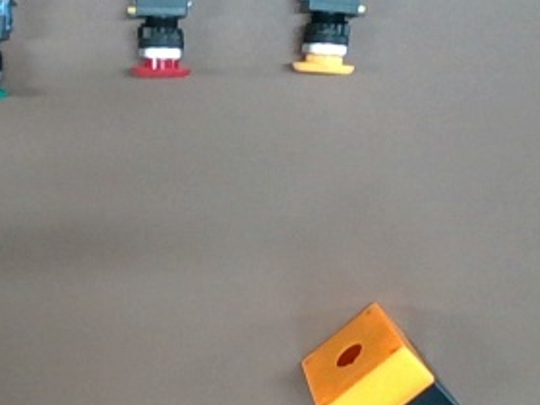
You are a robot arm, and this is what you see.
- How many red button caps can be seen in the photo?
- Just one.
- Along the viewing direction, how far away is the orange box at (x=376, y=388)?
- It's roughly 0.493 m from the lens.
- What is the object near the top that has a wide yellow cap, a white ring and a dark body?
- It looks like a push-button switch.
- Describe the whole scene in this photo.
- Push-button switches with differently coloured caps lie along the top of a plain grey-brown surface, with one partly cut off at the left. An orange box-like object with a dark base and a hole in it sits near the bottom right. The rest of the surface is empty.
